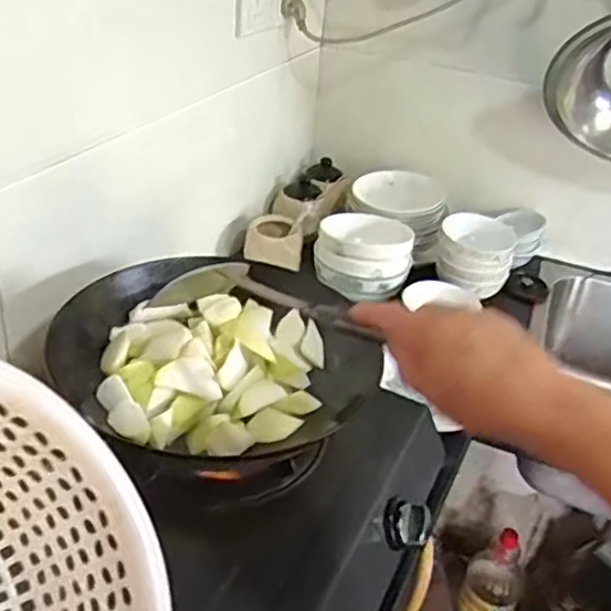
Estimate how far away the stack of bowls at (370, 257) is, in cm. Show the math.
Opposite edges: (313, 257), (412, 257)
True size ≈ 15.4 cm
Size in pixels = 412 - 313 = 99 px
Focal length ≈ 710 px
Depth = focal length · true size / size in pixels = 710 · 15.4 / 99 = 110.4 cm
